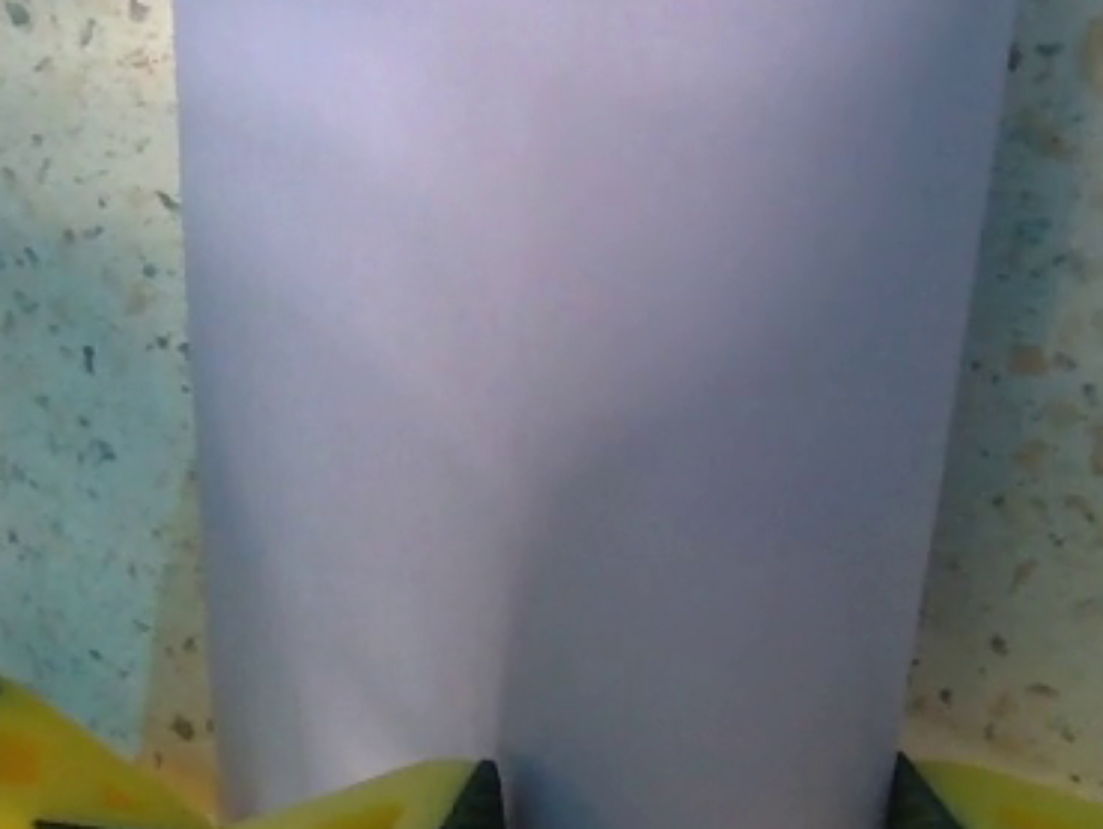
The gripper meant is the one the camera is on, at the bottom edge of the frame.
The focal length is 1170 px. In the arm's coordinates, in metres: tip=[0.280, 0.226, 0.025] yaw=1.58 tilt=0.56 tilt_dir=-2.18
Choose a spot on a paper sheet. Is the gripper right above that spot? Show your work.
Paper sheet: pixel (609, 251)
Where the gripper would land: (727, 782)
Gap right in the image ≈ -0.009 m
Gap up in the image ≈ 0.044 m
Image right, in the arm's axes = (cos(yaw), sin(yaw)) = (cos(1.58), sin(1.58)) = (-0.009, 1.000)
Image up, in the arm's axes = (-sin(yaw), cos(yaw)) = (-1.000, -0.009)
Move = gap right × image right + gap up × image up = -0.009 × (-0.009, 1.000) + 0.044 × (-1.000, -0.009) = (-0.044, -0.009) m
Target = tip + move = (0.280, 0.226) + (-0.044, -0.009) = (0.236, 0.217) m
Length of the move = √((-0.044)² + (-0.009)²) = 0.045 m
Lined up (within 0.02 m)? 0.045 ≥ 0.02, so no
